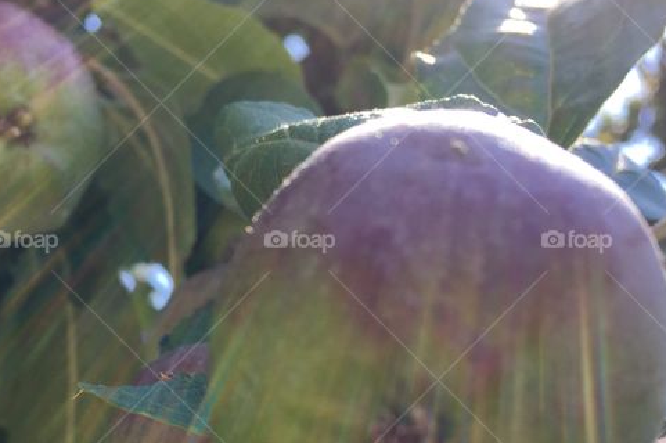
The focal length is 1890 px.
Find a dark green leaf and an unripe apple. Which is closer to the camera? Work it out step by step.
Dark green leaf: at (290, 143), depth ≈ 29.5 cm
Unripe apple: at (439, 352), depth ≈ 24.8 cm
Depths: 24.8 < 29.5
Closer to the camera: unripe apple
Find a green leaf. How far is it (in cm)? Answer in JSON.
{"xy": [57, 400], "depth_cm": 43.9}
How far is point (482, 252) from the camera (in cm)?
25.0
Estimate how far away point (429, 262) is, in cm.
24.9
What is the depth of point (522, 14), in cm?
37.0
